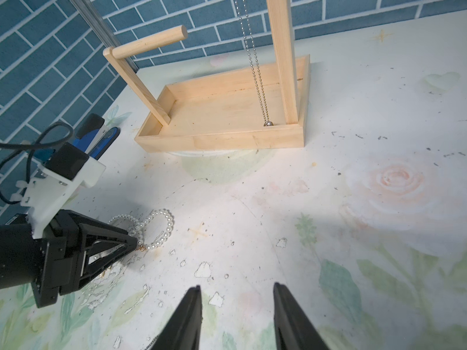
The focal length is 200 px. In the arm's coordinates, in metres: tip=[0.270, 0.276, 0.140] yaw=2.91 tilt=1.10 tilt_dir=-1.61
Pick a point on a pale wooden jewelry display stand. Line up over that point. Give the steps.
Pale wooden jewelry display stand: pixel (204, 114)
Spot straight below the gripper: (279, 311)
Offset right in the image ≈ -0.108 m
Offset up in the image ≈ 0.319 m
Image right, in the arm's axes = (cos(yaw), sin(yaw)) = (cos(2.91), sin(2.91)) = (-0.973, 0.230)
Image up, in the arm's axes = (-sin(yaw), cos(yaw)) = (-0.230, -0.973)
Move = offset right × image right + offset up × image up = -0.108 × (-0.973, 0.230) + 0.319 × (-0.230, -0.973) = (0.032, -0.335) m
New position = tip + move = (0.270, 0.276) + (0.032, -0.335) = (0.302, -0.059) m
Length of the move = √(0.032² + (-0.335)²) = 0.337 m
Lined up already (within 0.02 m)? 0.337 ≥ 0.02, so no
